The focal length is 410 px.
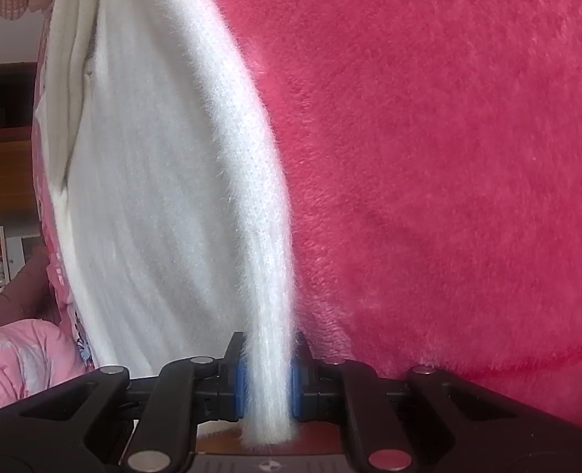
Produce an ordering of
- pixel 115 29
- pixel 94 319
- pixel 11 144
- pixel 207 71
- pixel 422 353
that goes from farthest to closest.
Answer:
pixel 11 144 → pixel 94 319 → pixel 115 29 → pixel 207 71 → pixel 422 353

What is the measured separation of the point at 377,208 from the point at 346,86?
34 millimetres

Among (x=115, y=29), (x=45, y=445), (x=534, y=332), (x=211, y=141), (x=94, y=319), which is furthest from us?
(x=94, y=319)

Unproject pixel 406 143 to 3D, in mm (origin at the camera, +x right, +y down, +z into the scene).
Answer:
(28, -23, 97)

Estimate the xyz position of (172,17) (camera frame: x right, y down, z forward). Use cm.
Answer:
(-4.5, -8.5, 14.0)

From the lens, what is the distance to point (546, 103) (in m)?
0.069

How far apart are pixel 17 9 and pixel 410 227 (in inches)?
33.85

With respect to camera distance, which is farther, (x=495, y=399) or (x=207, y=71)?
(x=207, y=71)

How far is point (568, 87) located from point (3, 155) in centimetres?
286.9

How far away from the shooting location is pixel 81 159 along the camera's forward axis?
396 mm

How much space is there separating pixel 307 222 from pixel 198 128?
0.065m

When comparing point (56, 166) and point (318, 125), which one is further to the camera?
point (56, 166)

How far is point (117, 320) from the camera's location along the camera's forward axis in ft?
1.193

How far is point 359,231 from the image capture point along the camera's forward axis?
0.113 meters

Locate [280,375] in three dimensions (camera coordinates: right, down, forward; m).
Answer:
(-0.002, 0.034, 0.097)

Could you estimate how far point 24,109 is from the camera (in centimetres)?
259.5

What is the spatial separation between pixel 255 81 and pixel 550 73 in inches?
3.76

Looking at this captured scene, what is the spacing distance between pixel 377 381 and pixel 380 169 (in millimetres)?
53

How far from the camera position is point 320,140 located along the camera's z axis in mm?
118

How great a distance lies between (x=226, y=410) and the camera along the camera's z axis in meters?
0.088

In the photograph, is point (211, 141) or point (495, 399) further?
point (211, 141)

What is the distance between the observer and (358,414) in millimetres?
71

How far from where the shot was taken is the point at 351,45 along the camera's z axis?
102mm
